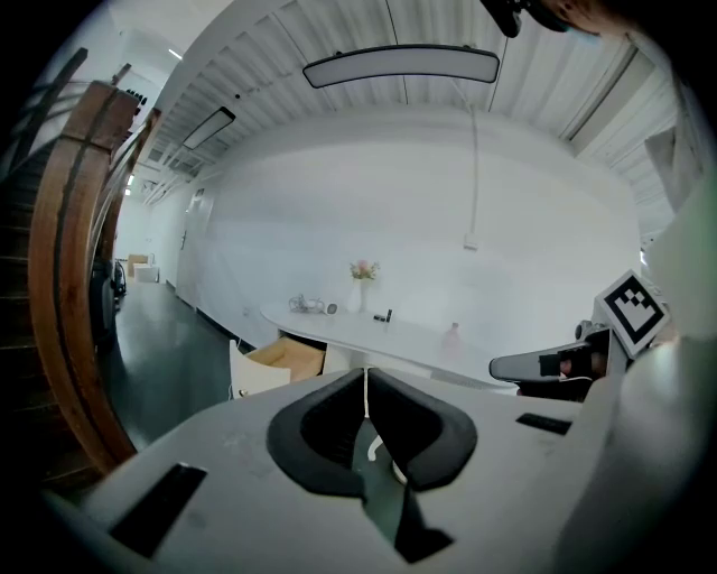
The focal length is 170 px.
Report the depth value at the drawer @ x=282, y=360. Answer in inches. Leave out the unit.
27.7
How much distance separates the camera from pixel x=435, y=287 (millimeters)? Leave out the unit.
987
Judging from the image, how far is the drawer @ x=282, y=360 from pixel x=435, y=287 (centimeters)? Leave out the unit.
92.3
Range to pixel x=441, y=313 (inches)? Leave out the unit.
38.3
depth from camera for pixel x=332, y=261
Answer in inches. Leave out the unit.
46.7
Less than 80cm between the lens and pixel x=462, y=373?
yes
